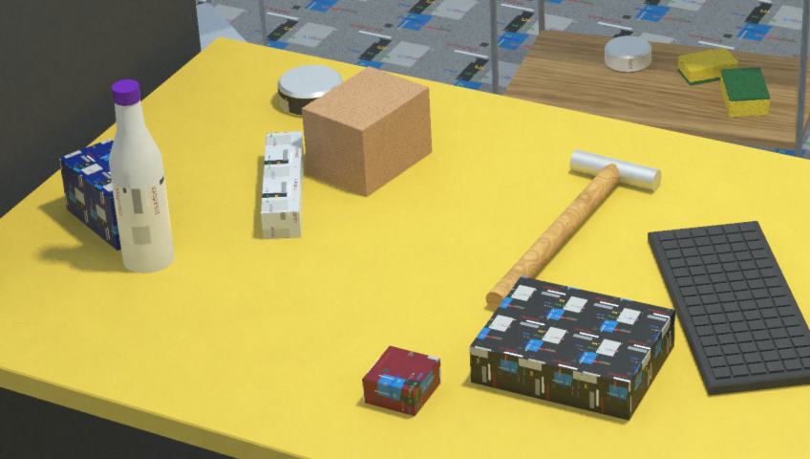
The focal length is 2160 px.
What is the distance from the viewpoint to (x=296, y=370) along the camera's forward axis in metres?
2.331

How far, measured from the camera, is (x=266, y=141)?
2.672m

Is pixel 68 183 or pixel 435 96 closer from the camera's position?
pixel 68 183

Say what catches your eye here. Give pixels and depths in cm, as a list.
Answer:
- can (305,86): 278.8 cm
- keyboard (734,307): 236.1 cm

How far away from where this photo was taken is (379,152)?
2.612 m

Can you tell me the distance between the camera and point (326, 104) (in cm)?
262.6

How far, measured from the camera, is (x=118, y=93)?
2.394 metres

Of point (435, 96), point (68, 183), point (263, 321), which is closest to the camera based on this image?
point (263, 321)

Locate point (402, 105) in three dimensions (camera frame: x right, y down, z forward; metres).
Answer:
(-0.003, -0.150, 2.619)

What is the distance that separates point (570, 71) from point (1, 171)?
1.524 meters

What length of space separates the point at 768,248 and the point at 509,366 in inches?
15.09

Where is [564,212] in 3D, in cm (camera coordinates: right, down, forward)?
(18.7, -2.0, 252.4)

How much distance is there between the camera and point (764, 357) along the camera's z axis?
2.282 metres

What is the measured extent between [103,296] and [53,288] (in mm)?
65

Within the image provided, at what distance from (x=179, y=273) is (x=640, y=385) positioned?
22.78 inches

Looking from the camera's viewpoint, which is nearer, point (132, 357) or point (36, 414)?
point (132, 357)

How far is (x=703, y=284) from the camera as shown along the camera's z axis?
240.3 centimetres

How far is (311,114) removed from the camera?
2.615m
